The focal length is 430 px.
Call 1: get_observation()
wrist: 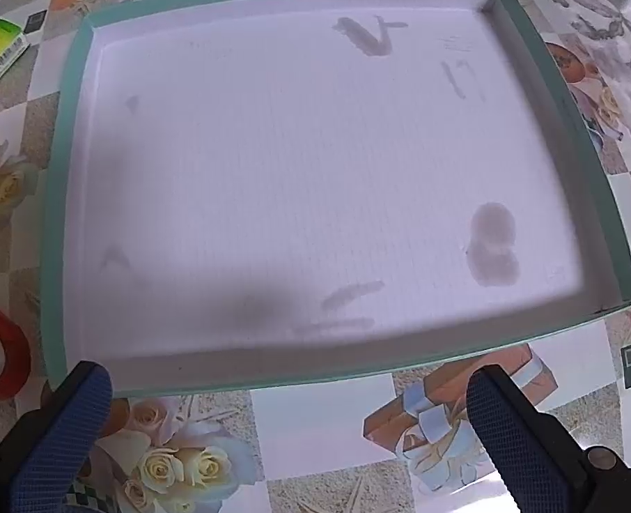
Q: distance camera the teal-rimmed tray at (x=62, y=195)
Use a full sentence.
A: The range from the camera to the teal-rimmed tray at (x=62, y=195) is 7.5 inches.
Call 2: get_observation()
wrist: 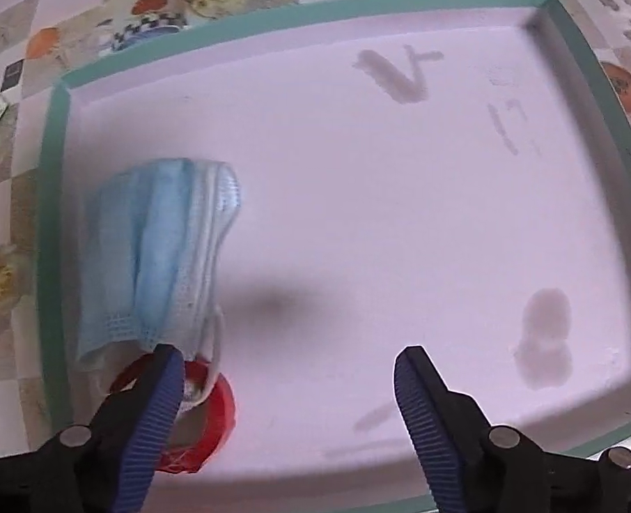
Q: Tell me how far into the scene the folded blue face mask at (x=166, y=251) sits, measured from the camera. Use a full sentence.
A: The range from the camera to the folded blue face mask at (x=166, y=251) is 6.7 inches.
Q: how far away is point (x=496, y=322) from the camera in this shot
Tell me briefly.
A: The distance from the camera to point (x=496, y=322) is 7.0 inches.
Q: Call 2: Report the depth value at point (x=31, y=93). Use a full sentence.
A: The estimated depth of point (x=31, y=93) from the camera is 9.0 inches.
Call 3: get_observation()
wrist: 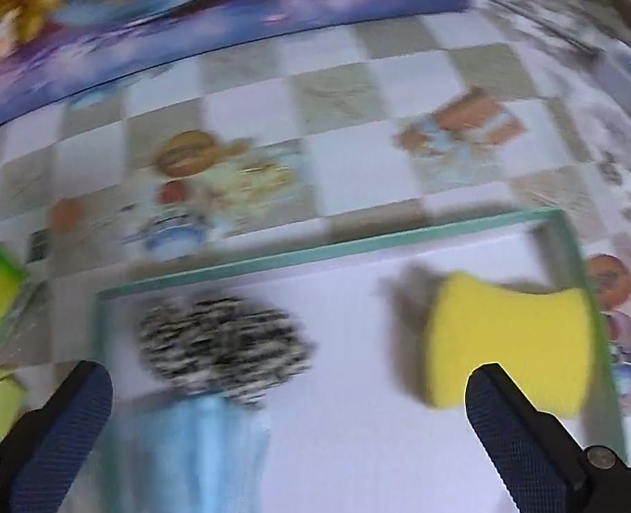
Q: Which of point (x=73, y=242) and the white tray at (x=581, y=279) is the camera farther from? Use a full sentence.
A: In terms of distance to the camera, between point (x=73, y=242) and the white tray at (x=581, y=279) the larger belongs to point (x=73, y=242).
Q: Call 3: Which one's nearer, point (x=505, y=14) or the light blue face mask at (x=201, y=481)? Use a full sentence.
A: Of point (x=505, y=14) and the light blue face mask at (x=201, y=481), the one in front from the camera's view is the light blue face mask at (x=201, y=481).
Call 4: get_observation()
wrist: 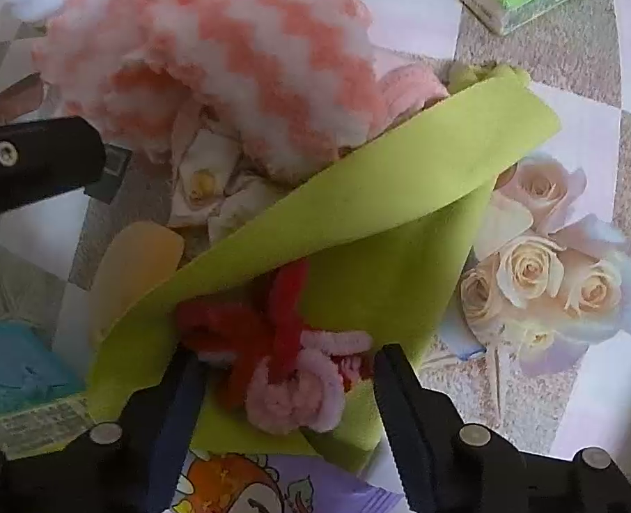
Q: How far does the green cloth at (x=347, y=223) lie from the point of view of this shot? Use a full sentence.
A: The distance between the lens and the green cloth at (x=347, y=223) is 4.1 inches.
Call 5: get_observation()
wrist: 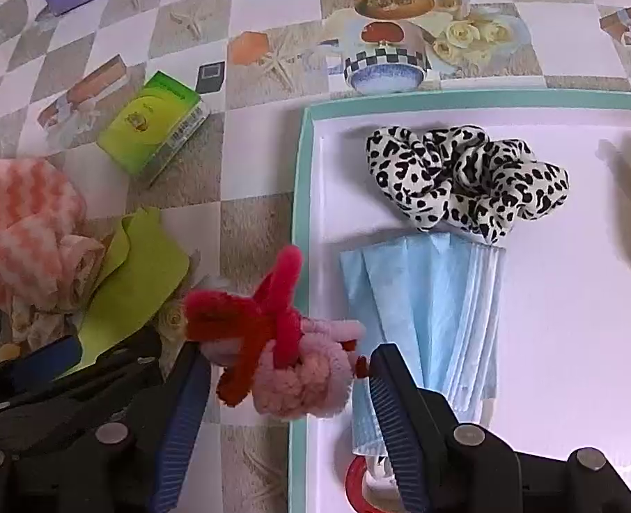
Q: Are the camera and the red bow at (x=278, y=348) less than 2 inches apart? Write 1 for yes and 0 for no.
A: 0
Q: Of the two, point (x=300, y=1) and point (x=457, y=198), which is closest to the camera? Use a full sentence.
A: When point (x=300, y=1) and point (x=457, y=198) are compared by distance to the camera, the closer is point (x=457, y=198).
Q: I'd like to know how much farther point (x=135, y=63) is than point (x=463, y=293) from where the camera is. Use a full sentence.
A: The additional distance from the camera to point (x=135, y=63), beyond point (x=463, y=293), is 4.1 inches.
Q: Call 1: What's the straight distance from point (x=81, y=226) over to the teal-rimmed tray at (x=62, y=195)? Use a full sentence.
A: The segment joining point (x=81, y=226) and the teal-rimmed tray at (x=62, y=195) has a length of 0.9 inches.
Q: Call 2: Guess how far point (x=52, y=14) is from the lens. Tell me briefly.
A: Point (x=52, y=14) sits 9.6 inches from the camera.
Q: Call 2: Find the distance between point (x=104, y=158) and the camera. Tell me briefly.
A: The distance from the camera to point (x=104, y=158) is 8.1 inches.
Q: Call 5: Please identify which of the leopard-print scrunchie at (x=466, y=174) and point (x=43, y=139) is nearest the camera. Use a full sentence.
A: Measured from the camera, the closer of the leopard-print scrunchie at (x=466, y=174) and point (x=43, y=139) is the leopard-print scrunchie at (x=466, y=174).
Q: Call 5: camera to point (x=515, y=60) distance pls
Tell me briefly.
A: The distance between the lens and point (x=515, y=60) is 8.7 inches.
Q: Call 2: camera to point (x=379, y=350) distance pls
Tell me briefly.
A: The scene depth at point (x=379, y=350) is 7.1 inches.
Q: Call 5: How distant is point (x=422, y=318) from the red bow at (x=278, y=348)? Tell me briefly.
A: Straight-line distance, the red bow at (x=278, y=348) to point (x=422, y=318): 3.2 inches.
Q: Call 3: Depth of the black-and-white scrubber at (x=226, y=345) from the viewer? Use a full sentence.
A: Relative to the camera, the black-and-white scrubber at (x=226, y=345) sits at a depth of 8.5 inches.
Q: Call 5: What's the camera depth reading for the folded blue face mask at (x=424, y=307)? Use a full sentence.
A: The camera sees the folded blue face mask at (x=424, y=307) at a depth of 6.9 inches.
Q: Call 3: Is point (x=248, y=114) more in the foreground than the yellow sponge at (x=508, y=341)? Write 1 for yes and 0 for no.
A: 0
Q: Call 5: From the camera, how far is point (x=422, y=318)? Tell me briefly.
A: The image puts point (x=422, y=318) at a depth of 6.8 inches.
